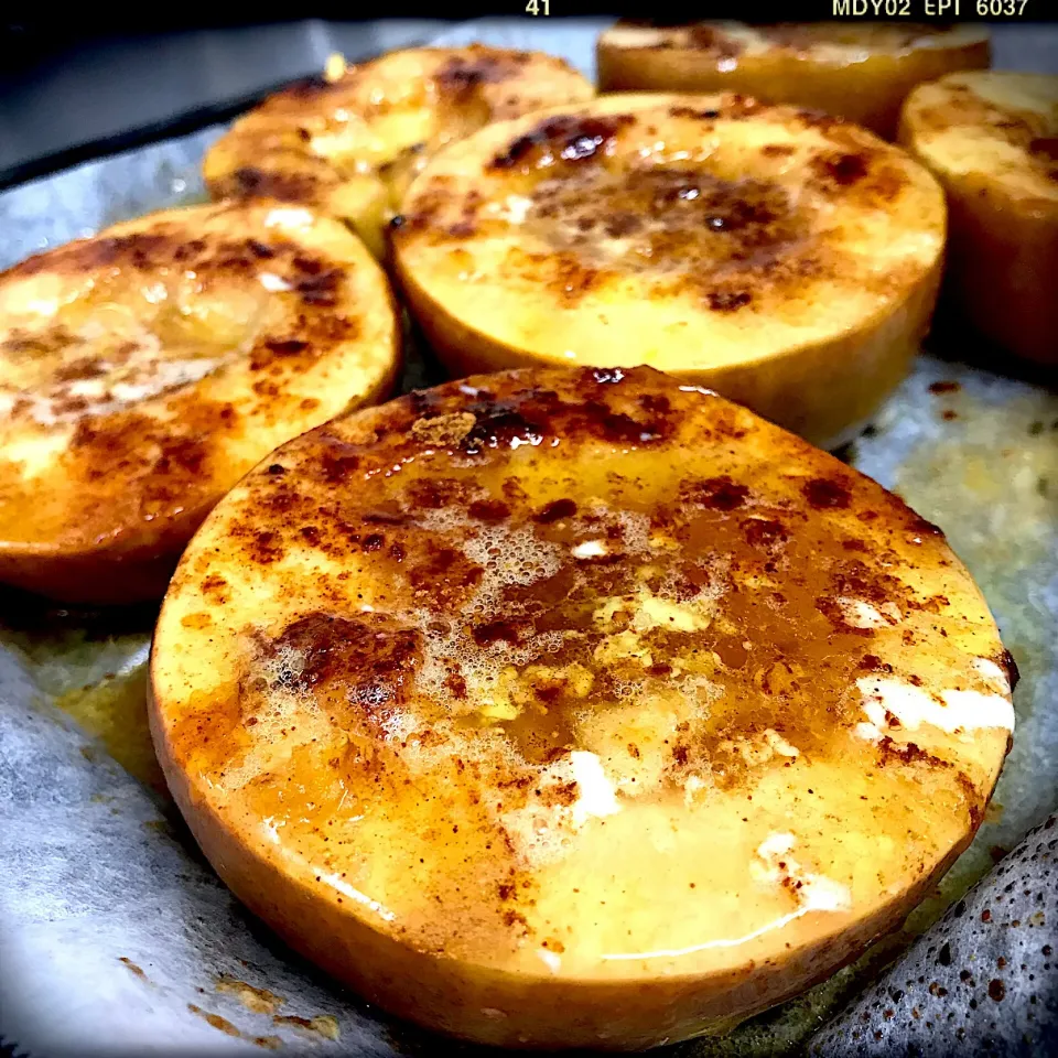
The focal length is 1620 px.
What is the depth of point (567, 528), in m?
0.160
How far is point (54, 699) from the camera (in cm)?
18.4
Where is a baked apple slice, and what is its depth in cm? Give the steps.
Pixel: (573, 705)
Edge pixels: (157, 679), (1010, 732)
Span in the image = sqrt((1010 - 157)^2 + (732 - 679)^2) = 855 px
Actual span: about 7.6 cm
Depth = focal length * actual span / span in the image = 1620 * 7.6 / 855 = 14.4 cm
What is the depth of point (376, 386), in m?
0.189
